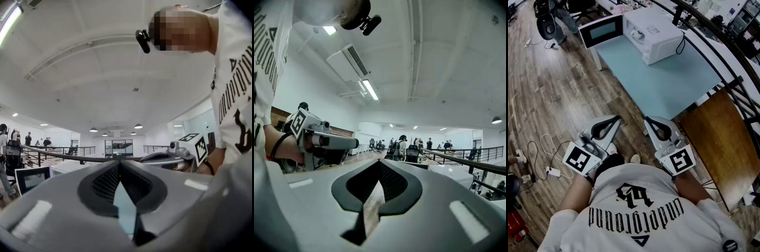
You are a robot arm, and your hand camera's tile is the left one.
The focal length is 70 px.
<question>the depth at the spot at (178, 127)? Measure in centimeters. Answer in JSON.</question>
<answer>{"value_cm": 429.4}</answer>
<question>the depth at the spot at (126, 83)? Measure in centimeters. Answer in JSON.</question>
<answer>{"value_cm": 278.9}</answer>
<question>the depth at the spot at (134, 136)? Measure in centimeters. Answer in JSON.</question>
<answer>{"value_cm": 802.3}</answer>
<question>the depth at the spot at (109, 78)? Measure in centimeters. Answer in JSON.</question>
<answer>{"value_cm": 243.5}</answer>
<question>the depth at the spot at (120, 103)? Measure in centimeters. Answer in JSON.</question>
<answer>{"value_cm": 401.0}</answer>
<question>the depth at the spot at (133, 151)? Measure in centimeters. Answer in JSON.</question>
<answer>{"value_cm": 767.4}</answer>
